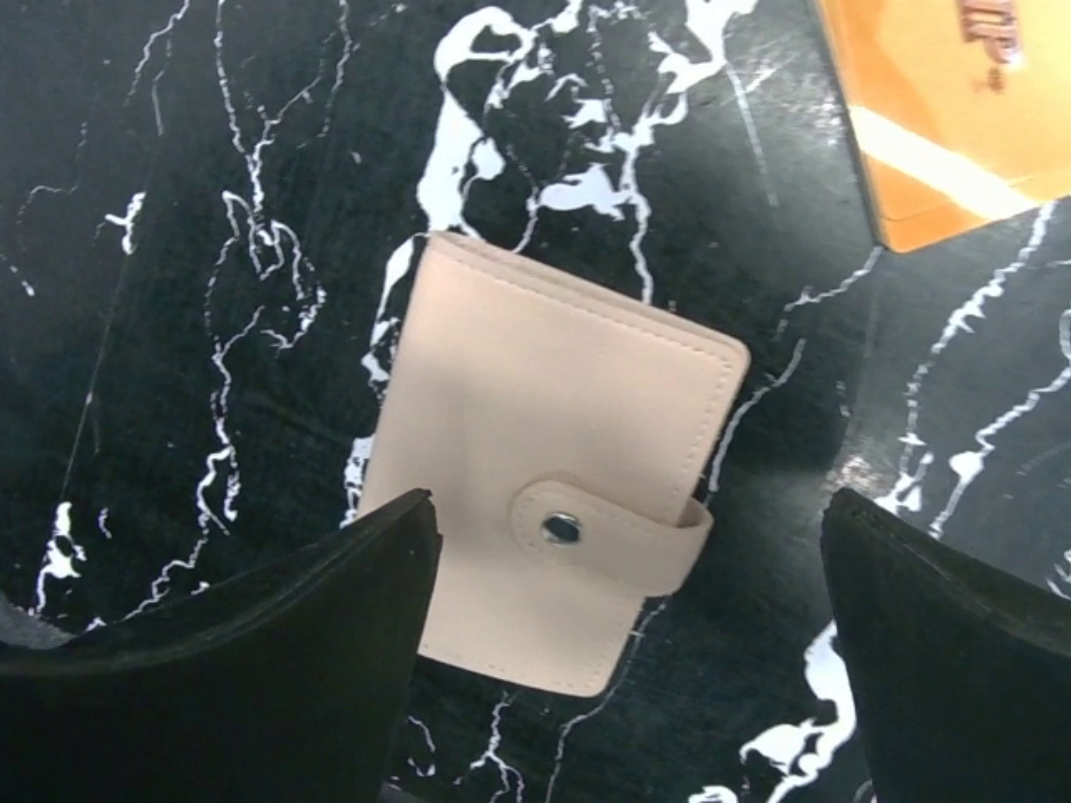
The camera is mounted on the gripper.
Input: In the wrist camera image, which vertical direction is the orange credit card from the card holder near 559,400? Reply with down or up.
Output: Up.
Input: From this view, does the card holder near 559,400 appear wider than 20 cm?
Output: No.
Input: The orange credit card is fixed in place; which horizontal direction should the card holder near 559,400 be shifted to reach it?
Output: Right.
